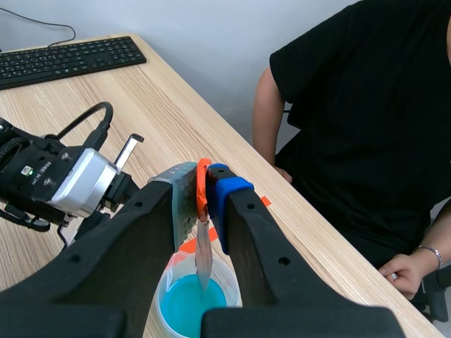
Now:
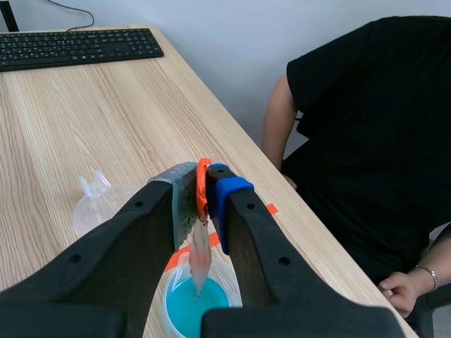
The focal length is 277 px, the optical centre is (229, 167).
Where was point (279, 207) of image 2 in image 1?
[272, 199]
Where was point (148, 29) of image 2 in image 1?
[129, 37]
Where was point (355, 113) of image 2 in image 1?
[341, 99]
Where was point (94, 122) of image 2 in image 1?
[81, 133]
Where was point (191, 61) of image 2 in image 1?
[175, 64]
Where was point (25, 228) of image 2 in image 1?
[19, 244]
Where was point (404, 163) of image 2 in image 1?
[394, 144]
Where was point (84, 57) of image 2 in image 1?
[66, 70]
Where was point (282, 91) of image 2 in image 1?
[267, 84]
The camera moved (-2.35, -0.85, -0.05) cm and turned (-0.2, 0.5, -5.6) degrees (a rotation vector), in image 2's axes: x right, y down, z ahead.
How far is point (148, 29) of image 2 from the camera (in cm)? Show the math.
In image 1: (129, 37)
Lens distortion: small
Corrected for the turn = (129, 37) rotated by (0.2, -0.5, 5.6) degrees = (139, 26)
Disparity in x = 139 − 148 = -9 px, too small to triangulate
Depth by eye ≈ 74.8 cm
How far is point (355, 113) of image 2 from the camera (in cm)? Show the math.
In image 1: (341, 99)
Lens distortion: small
Corrected for the turn = (341, 99) rotated by (0.2, -0.5, 5.6) degrees = (344, 109)
Disparity in x = 344 − 355 = -11 px
Pixels from centre = 344 − 229 = 115 px
Depth = (focal length × move right − pixels from centre × move ahead) ÷ disparity = (277 × (-2.35) − 115 × (-0.05)) ÷ (-11) = (-650.95 − (-5.75)) ÷ (-11) = -645.2 ÷ (-11) = 58.7 cm
